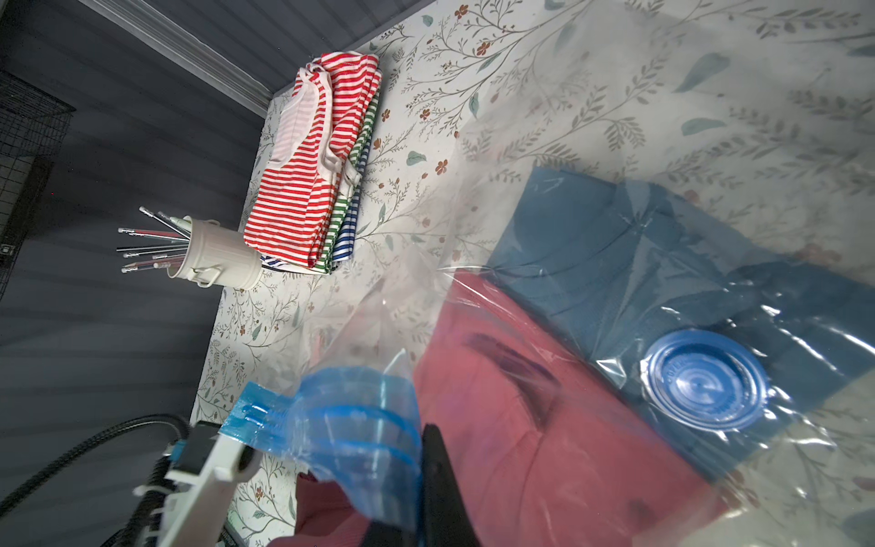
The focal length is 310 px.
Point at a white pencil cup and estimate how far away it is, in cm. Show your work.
Location: (223, 260)
Endpoints: (210, 285), (227, 229)
Size in the image = √((227 − 210)² + (285 − 229)²) = 59 px
Real size ≈ 8.7 cm
Distance = focal length × real size / size in the image = 310 × 8.7 / 59 = 45.7 cm
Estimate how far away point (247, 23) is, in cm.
54.7
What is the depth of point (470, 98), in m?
0.339
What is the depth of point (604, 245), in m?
0.221
